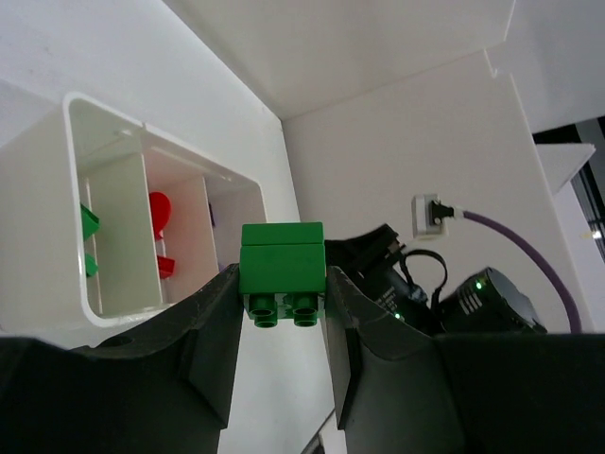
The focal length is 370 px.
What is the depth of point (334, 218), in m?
0.919
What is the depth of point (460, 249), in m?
0.827
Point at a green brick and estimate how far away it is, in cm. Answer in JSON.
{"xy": [301, 232], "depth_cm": 14.2}
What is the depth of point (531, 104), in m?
1.184
